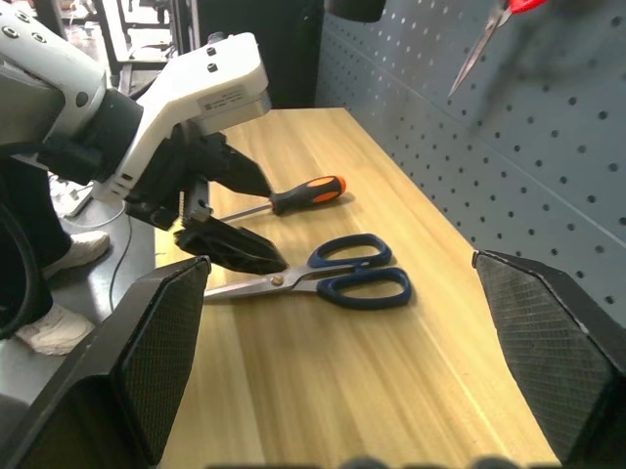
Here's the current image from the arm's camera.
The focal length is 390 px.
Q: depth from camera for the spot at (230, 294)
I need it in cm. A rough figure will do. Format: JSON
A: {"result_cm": 29}
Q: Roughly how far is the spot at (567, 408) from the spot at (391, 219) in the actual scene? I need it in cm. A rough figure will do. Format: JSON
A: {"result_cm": 32}
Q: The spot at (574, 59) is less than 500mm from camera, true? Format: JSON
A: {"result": true}
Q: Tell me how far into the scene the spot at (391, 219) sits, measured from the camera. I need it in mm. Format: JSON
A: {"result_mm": 385}
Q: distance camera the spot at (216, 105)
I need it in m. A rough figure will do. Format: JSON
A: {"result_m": 0.19}
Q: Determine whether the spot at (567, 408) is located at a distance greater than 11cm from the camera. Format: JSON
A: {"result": false}
